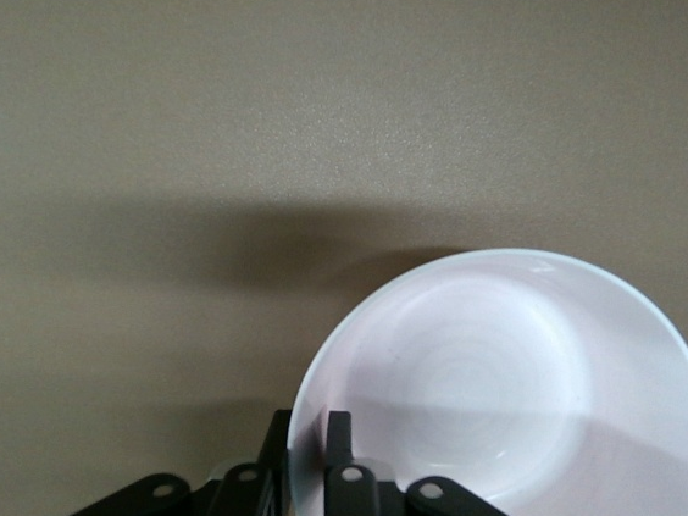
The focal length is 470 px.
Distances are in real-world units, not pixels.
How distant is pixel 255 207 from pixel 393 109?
0.185 feet

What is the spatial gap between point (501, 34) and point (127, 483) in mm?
206

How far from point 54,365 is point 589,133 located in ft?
0.66

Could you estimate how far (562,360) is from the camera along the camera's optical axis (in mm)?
154

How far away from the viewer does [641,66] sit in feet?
0.51

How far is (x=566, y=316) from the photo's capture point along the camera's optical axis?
14.7cm

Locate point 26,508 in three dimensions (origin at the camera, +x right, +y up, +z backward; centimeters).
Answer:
(-11.9, -9.3, -17.4)

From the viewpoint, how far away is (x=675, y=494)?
129mm

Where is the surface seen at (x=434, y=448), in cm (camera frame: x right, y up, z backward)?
(3.1, -6.6, -16.3)

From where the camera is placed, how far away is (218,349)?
16.7 centimetres

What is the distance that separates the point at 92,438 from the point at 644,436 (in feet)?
0.60

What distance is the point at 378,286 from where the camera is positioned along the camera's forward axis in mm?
165

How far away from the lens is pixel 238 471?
11.7 centimetres

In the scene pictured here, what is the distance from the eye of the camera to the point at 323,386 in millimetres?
142

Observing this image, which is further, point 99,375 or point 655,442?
point 99,375

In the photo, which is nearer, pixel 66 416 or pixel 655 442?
pixel 655 442

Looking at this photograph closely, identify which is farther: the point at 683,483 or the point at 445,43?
the point at 445,43
